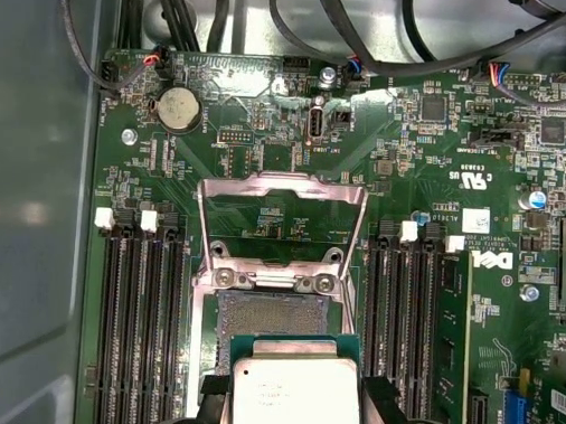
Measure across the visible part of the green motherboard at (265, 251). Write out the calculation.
True size ≈ 22.6 cm
Endpoints: (88, 241), (561, 268)
Size in the image = √((561 − 88)² + (268 − 241)²) = 474 px
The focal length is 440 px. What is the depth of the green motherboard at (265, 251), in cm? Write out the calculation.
Depth = focal length × true size ÷ size in the image = 440 × 22.6 ÷ 474 = 21.0 cm
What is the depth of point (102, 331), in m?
0.207
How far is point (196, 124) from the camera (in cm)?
21.3
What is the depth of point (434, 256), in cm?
20.5
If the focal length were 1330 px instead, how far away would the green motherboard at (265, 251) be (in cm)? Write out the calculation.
Depth = focal length × true size ÷ size in the image = 1330 × 22.6 ÷ 474 = 63.4 cm
